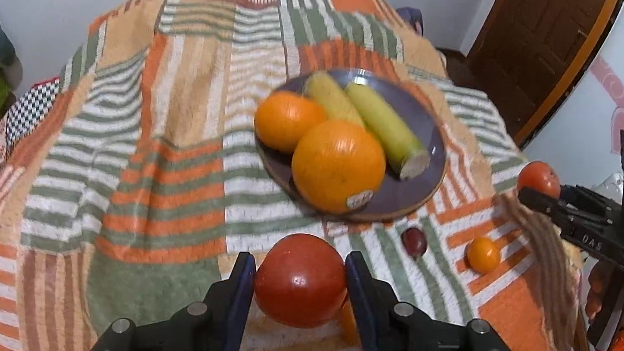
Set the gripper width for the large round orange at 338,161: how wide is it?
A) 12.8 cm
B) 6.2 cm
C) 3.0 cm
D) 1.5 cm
B
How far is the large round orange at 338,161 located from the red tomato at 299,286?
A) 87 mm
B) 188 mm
A
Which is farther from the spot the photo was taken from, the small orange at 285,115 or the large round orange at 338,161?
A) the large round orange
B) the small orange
B
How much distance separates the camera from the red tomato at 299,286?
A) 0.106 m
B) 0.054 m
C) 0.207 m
A
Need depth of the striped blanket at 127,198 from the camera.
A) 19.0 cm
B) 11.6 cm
A
